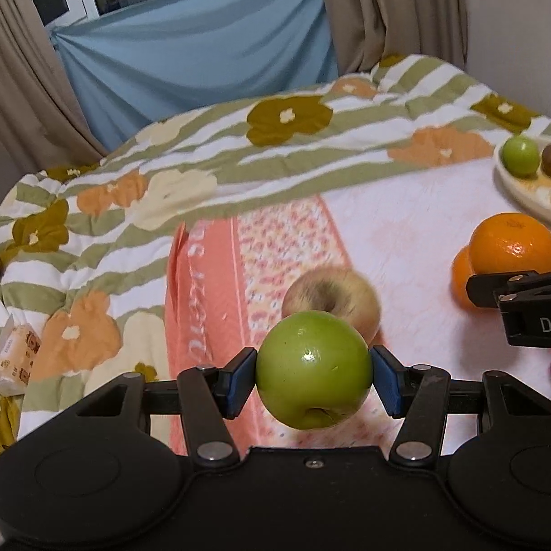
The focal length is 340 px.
Question: will need to grip the green apple seen at 314,370, how wide is it
Round it.
Answer: 5 cm.

Question: Estimate the distance between the camera and the green apple seen at 314,370. Round it.
Answer: 12 cm.

